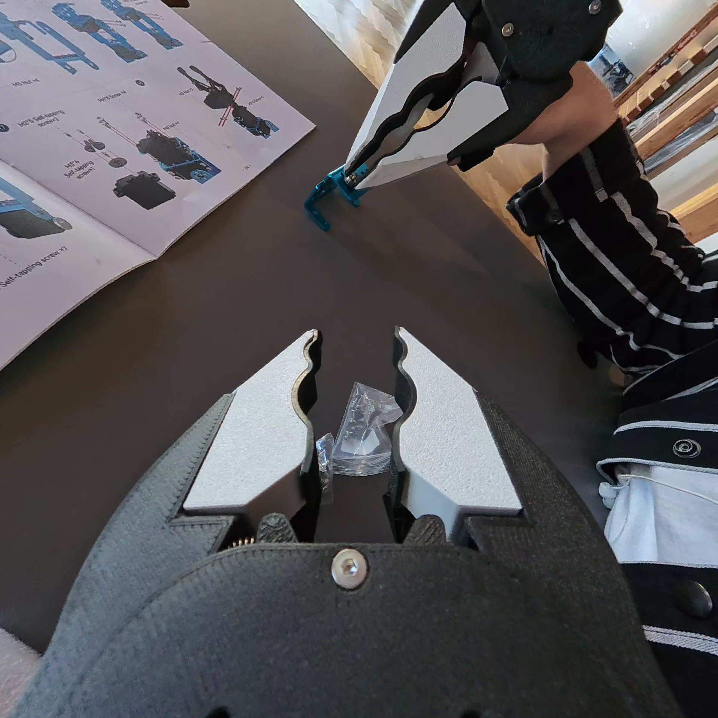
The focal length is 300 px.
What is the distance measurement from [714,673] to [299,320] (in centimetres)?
28.2

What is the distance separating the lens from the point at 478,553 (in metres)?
0.052

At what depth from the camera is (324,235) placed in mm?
237

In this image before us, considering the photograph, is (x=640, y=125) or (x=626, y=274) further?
(x=640, y=125)

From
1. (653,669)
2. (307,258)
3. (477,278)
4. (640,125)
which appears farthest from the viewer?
(640,125)

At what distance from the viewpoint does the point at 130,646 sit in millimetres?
42

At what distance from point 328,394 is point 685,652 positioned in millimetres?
232

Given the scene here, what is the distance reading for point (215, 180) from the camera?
0.685 feet

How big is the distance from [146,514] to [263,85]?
0.350m

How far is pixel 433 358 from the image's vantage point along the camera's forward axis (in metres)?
0.110

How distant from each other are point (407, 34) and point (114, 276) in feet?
0.705

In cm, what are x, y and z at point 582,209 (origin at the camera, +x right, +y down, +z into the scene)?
(20.0, -13.4, 27.1)

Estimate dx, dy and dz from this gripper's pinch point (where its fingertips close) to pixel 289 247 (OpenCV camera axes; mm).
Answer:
(-49, -65, 63)

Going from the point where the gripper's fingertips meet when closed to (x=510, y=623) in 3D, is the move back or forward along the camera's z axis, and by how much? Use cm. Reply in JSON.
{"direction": "back", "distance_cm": 10.9}

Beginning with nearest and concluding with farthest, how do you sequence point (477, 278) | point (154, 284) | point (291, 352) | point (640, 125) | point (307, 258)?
1. point (291, 352)
2. point (154, 284)
3. point (307, 258)
4. point (477, 278)
5. point (640, 125)

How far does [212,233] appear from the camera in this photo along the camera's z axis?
193mm

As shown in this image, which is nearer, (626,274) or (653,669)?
(653,669)

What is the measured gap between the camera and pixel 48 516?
11.6 centimetres

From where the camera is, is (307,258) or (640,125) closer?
(307,258)

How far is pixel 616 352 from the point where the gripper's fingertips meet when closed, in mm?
351

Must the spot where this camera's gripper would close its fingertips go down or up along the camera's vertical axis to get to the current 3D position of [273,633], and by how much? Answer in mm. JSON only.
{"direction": "down", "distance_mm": 54}

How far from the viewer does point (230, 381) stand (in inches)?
6.47

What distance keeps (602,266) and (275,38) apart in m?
0.401

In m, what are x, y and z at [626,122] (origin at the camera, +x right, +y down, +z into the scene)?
(3.775, -3.337, 4.256)

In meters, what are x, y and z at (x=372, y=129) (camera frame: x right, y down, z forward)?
(0.009, -0.149, 0.196)

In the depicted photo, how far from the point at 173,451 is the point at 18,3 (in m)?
0.321

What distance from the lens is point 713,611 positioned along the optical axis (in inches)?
6.20
